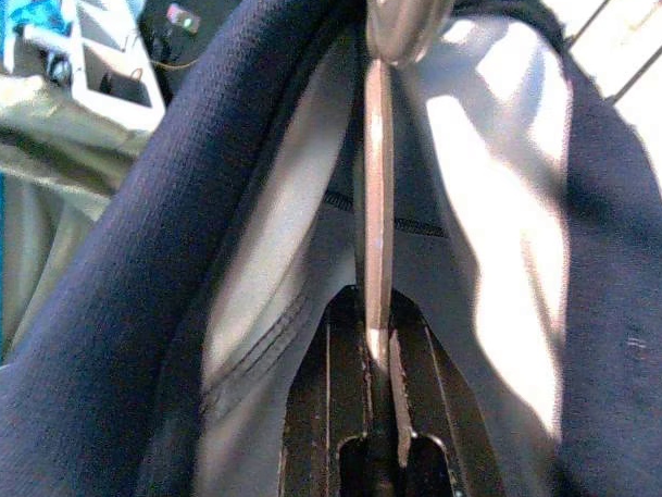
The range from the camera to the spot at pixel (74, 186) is 12.9 inches.
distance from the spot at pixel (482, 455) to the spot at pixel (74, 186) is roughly 13.7 inches
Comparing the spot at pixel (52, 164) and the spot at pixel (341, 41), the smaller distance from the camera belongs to the spot at pixel (341, 41).
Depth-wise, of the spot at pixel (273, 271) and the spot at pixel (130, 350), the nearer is the spot at pixel (130, 350).
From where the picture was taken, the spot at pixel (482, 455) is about 2.5 inches away.
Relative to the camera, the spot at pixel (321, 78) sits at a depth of 3.5 inches.
